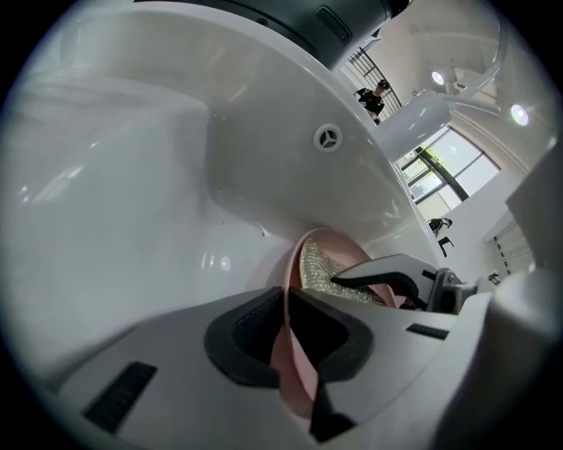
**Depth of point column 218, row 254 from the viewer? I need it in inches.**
That's 4.2 in.

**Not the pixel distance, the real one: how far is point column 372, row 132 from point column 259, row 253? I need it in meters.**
0.208 m

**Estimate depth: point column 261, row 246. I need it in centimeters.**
Estimated at 14.1 cm.

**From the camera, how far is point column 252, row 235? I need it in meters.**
The camera is 0.138 m from point column 252, row 235.

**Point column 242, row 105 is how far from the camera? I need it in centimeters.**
7.4 cm, roughly.

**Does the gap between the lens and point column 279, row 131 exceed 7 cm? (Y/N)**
Y

